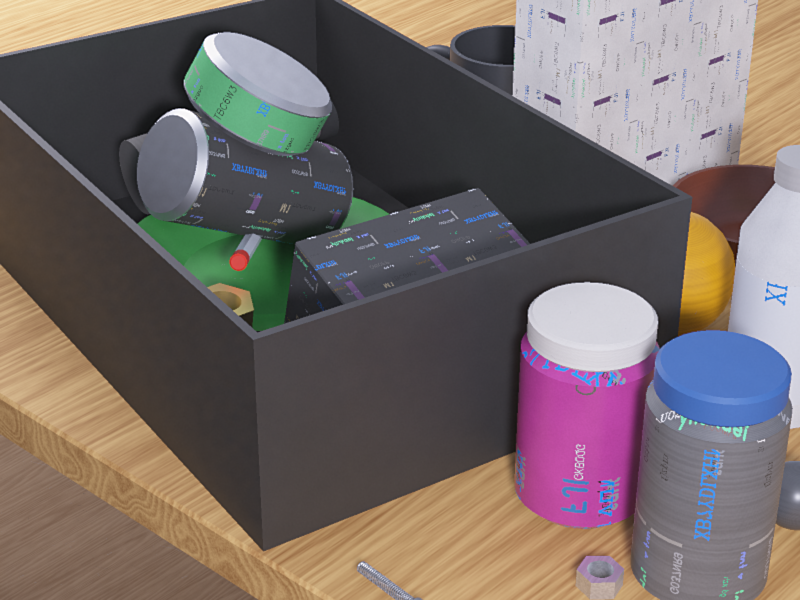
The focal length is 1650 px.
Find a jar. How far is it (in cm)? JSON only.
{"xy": [583, 403], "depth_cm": 76.7}
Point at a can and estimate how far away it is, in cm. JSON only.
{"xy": [257, 94], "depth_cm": 93.8}
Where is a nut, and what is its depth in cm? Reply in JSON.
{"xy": [599, 577], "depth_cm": 77.9}
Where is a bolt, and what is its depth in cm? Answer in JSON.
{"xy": [383, 582], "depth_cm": 76.6}
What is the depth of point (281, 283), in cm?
100.5
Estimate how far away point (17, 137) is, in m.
0.94
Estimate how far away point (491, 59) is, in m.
1.17
